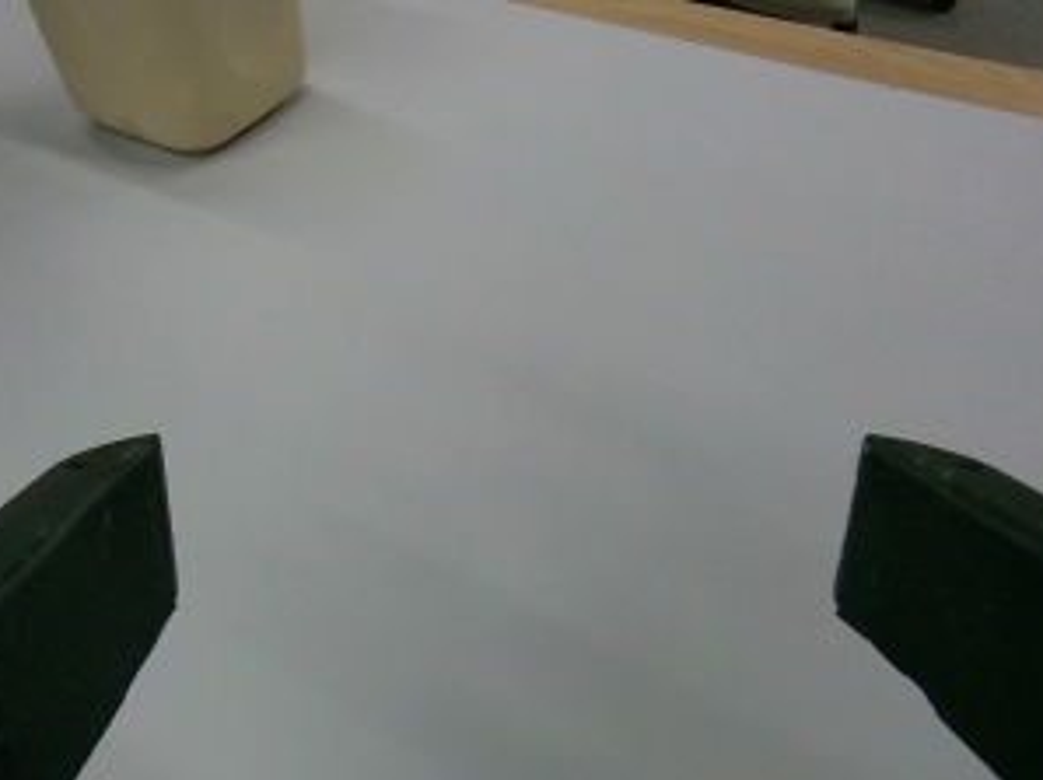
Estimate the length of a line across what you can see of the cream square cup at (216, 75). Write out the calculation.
True span: about 9.5 cm
Opposite edges: (61, 75), (302, 75)
Span in the image = 302 - 61 = 241 px
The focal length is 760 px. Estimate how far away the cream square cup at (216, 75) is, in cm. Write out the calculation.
Distance = focal length * true span / span in the image = 760 * 9.5 / 241 = 30.0 cm
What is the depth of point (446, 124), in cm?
31.7
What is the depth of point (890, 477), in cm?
8.6
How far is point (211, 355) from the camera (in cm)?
23.4
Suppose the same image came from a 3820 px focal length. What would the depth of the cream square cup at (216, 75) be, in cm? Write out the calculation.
Distance = focal length * true span / span in the image = 3820 * 9.5 / 241 = 150.6 cm
